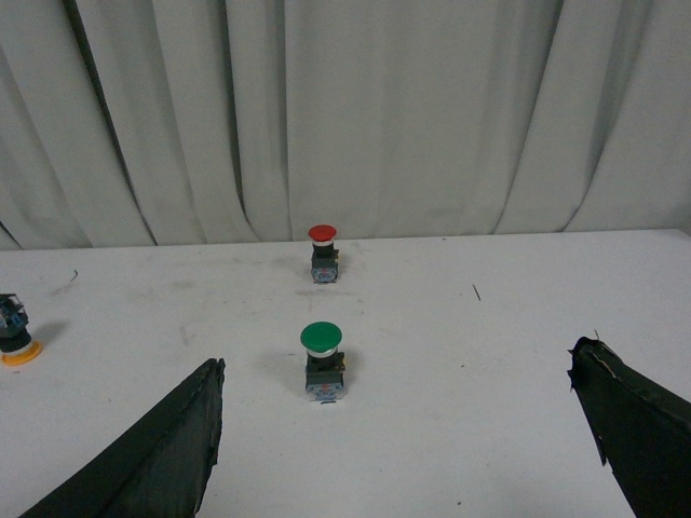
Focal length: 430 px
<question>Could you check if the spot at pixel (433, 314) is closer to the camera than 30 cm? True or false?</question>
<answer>false</answer>
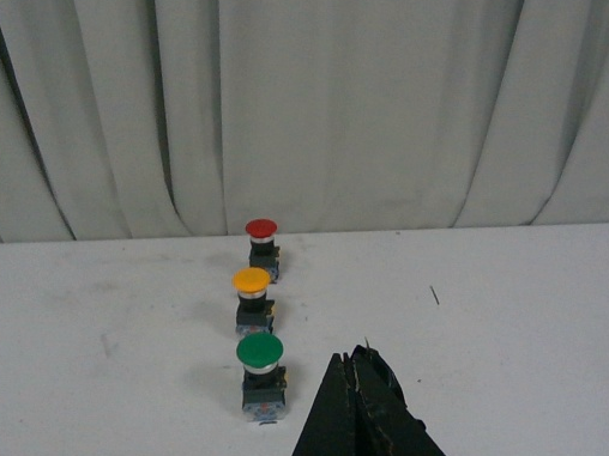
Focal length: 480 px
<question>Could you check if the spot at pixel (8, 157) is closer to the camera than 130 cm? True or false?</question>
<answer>true</answer>
